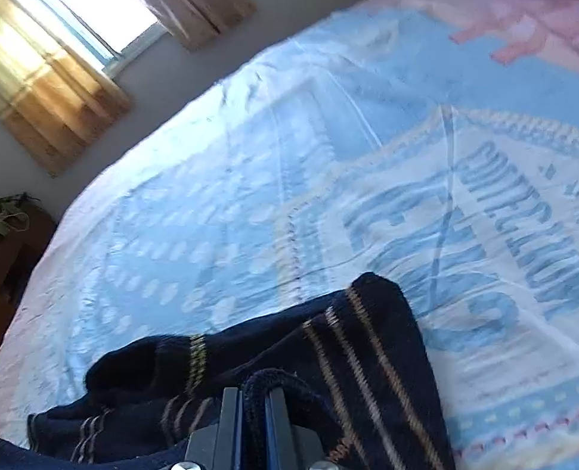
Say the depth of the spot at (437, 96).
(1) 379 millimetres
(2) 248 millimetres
1
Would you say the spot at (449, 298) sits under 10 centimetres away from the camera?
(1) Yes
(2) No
2
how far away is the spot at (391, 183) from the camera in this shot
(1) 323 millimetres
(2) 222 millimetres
1
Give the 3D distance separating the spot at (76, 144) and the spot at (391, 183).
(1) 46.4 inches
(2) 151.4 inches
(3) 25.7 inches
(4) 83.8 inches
4
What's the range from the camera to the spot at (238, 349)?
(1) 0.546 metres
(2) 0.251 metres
2
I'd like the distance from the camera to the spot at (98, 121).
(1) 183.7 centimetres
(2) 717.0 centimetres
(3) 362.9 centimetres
1
